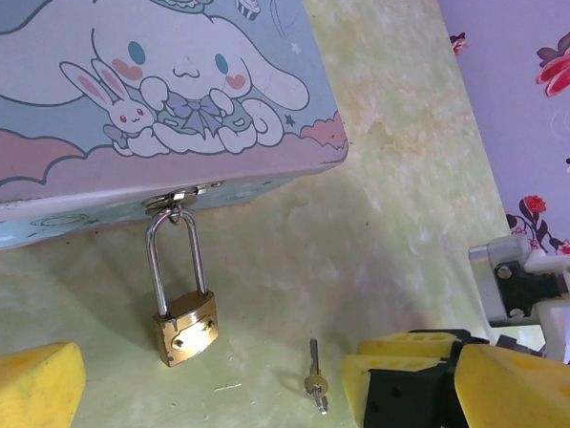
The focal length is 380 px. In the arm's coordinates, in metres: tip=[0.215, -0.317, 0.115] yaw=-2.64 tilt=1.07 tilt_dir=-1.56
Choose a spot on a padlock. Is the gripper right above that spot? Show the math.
Padlock: at (185, 328)
Spot straight below the gripper: (123, 350)
Gap right in the image: about 0.019 m
Gap up in the image: about 0.010 m
Image right, in the arm's axes = (cos(yaw), sin(yaw)) = (cos(-2.64), sin(-2.64)) = (-0.877, -0.481)
Image up, in the arm's axes = (-sin(yaw), cos(yaw)) = (0.481, -0.877)
Move = gap right * image right + gap up * image up = 0.019 * (-0.877, -0.481) + 0.010 * (0.481, -0.877) = (-0.012, -0.018) m
Goal = tip + move = (0.215, -0.317) + (-0.012, -0.018) = (0.203, -0.335) m
Length of the move = sqrt((-0.012)^2 + (-0.018)^2) = 0.022 m
Lined up (within 0.02 m)? 0.022 >= 0.02, so no
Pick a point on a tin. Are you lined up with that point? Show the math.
Tin: at (102, 98)
Spot straight below the gripper: (123, 350)
Gap right in the image: about -0.045 m
Gap up in the image: about 0.067 m
Image right, in the arm's axes = (cos(yaw), sin(yaw)) = (cos(-2.64), sin(-2.64)) = (-0.877, -0.481)
Image up, in the arm's axes = (-sin(yaw), cos(yaw)) = (0.481, -0.877)
Move = gap right * image right + gap up * image up = -0.045 * (-0.877, -0.481) + 0.067 * (0.481, -0.877) = (0.072, -0.037) m
Goal = tip + move = (0.215, -0.317) + (0.072, -0.037) = (0.287, -0.354) m
Length of the move = sqrt(0.072^2 + (-0.037)^2) = 0.081 m
Lined up (within 0.02 m)? 0.081 >= 0.02, so no
